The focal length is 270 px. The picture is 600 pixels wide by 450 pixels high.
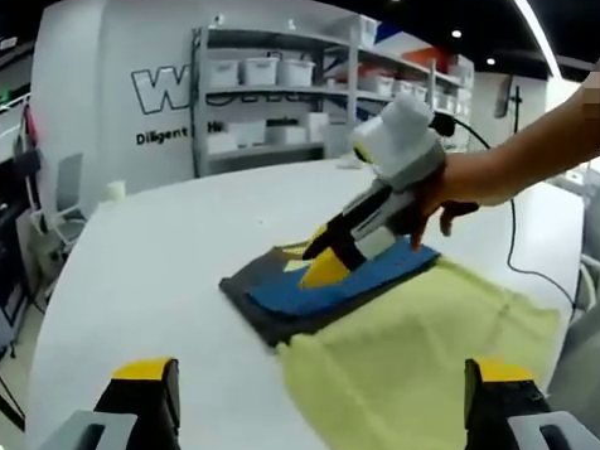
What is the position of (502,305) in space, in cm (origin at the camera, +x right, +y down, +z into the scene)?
(29.0, 11.4, 29.3)

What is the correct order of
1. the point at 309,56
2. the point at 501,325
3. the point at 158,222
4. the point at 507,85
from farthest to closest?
the point at 309,56, the point at 507,85, the point at 158,222, the point at 501,325

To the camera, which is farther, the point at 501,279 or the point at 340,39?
the point at 340,39

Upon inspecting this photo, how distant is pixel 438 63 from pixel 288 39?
11.232 feet

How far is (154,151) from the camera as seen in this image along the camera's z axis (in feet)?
7.473

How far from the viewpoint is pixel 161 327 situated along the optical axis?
0.958 feet

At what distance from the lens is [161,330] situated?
0.936 ft

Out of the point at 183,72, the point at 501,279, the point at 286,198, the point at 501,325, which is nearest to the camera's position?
the point at 501,325

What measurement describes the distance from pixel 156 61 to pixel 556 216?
3114mm

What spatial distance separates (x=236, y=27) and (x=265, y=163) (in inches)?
58.85

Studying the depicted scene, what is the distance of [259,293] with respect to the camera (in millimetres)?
344

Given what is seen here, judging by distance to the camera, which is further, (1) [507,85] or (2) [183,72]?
(2) [183,72]

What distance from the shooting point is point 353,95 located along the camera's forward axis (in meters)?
2.479

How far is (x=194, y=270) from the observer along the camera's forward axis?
0.416 metres

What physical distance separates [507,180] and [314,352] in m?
0.248

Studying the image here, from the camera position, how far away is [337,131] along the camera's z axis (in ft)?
7.209

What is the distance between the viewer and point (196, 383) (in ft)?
0.721

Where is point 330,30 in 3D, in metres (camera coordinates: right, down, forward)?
(0.304, -2.397, 2.647)

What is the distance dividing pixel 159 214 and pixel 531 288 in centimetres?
86.7

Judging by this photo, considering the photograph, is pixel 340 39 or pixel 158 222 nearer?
pixel 158 222

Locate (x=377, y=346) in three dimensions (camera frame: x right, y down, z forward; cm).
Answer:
(8.3, 13.2, 26.2)

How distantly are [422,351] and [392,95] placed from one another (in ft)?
11.113

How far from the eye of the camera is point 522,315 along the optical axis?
266 mm
